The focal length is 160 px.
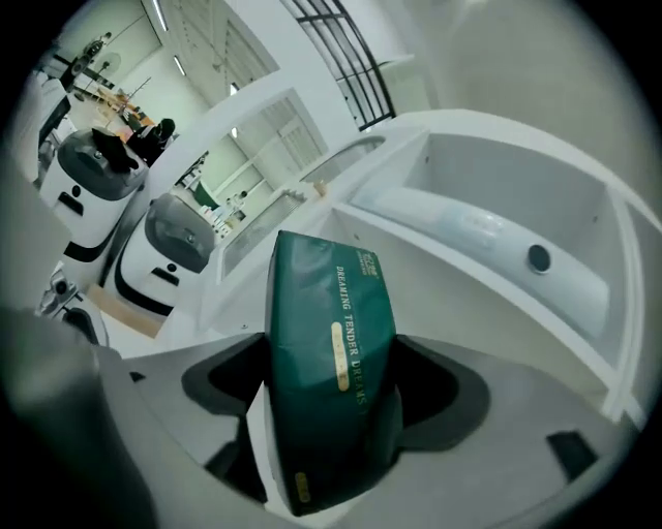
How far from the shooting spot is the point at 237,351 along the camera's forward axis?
0.067 meters

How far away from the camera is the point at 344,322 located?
3.49 inches

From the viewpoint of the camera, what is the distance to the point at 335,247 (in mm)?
109

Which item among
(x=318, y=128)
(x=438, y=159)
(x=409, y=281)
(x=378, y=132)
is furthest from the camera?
(x=318, y=128)

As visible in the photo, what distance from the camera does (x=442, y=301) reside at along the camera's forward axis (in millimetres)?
172

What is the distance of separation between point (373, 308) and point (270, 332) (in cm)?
6.4

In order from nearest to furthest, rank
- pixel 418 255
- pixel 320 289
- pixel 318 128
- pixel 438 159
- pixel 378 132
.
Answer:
pixel 320 289 < pixel 418 255 < pixel 438 159 < pixel 378 132 < pixel 318 128

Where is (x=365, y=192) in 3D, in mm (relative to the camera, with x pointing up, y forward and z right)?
(107, 222, 51)

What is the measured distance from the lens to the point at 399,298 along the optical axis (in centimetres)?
33.1

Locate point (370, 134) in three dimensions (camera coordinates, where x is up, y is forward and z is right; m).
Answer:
(0.372, 0.371, 0.113)

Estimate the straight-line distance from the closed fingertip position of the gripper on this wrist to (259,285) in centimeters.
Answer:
18.1

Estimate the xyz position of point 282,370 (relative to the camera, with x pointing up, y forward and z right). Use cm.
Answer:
(-5.4, 6.8, -2.5)

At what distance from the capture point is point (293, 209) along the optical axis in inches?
11.89

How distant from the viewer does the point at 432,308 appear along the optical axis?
0.213m

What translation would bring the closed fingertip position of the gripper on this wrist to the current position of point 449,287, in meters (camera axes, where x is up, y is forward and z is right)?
(0.027, 0.032, 0.129)

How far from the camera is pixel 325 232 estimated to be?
26.9 centimetres

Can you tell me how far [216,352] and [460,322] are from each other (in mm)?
251

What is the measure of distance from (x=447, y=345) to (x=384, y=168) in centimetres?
30.1

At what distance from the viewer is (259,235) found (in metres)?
0.314

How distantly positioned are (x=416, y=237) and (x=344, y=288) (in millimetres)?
99

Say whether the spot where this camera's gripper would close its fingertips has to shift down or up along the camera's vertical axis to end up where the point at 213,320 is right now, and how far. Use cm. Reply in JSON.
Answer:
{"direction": "down", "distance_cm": 4.8}

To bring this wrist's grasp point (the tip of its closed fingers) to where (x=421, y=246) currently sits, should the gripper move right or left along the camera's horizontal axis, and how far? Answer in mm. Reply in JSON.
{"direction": "right", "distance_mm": 92}

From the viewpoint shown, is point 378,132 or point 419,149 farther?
point 378,132

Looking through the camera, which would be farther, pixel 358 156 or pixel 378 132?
pixel 378 132

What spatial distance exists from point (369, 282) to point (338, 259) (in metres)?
0.026

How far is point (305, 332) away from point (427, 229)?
0.482 feet

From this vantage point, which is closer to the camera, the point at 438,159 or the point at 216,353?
the point at 216,353
